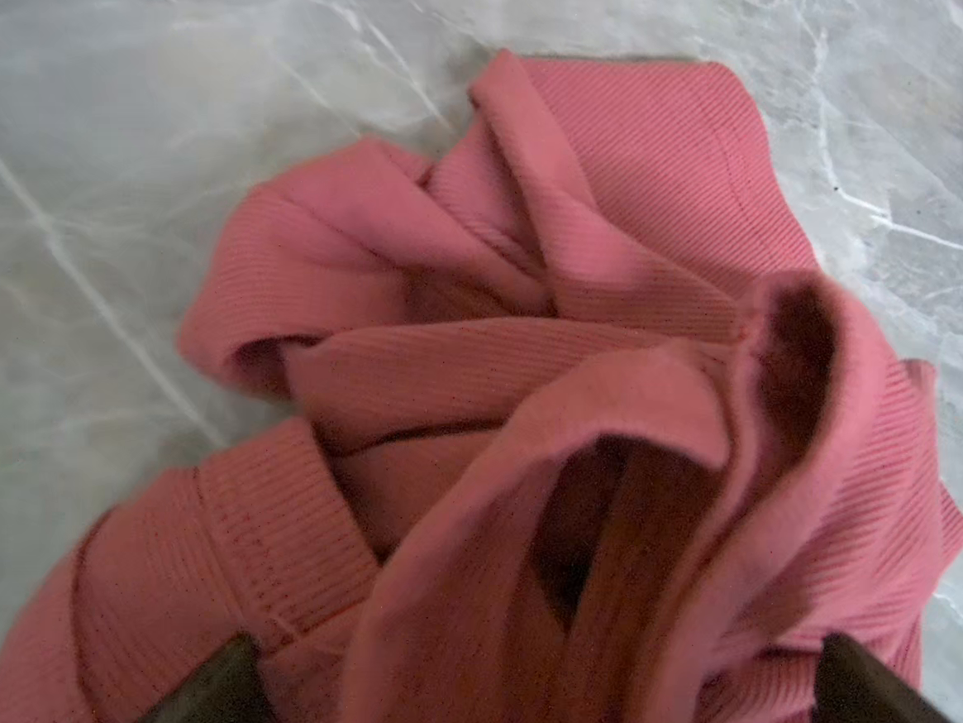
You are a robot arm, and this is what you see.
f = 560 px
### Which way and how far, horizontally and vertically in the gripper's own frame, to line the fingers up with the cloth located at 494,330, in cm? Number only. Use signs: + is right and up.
-0.8, 3.9

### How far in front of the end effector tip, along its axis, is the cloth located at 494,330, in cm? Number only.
4.7

